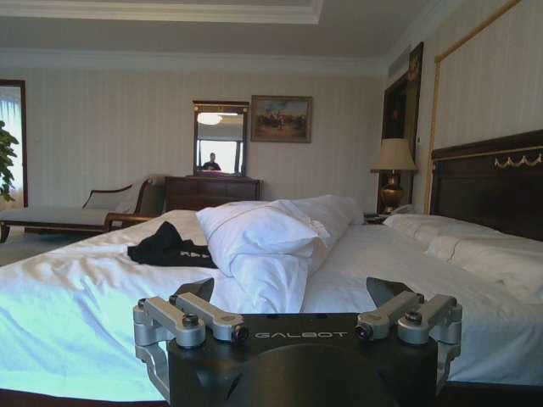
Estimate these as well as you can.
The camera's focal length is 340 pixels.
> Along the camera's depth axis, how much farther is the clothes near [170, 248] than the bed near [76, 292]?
0.27 m, approximately.
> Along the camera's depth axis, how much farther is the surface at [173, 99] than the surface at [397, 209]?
1.47 m, approximately.
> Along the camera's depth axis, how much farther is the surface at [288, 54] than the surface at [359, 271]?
2.94 m, approximately.
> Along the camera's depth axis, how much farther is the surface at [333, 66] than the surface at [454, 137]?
1.82 m, approximately.
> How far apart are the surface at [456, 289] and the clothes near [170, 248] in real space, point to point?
About 0.97 m apart.
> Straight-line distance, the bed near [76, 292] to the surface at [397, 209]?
roughly 2.61 m
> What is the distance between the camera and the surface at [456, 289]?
I'd say 1.08 m.
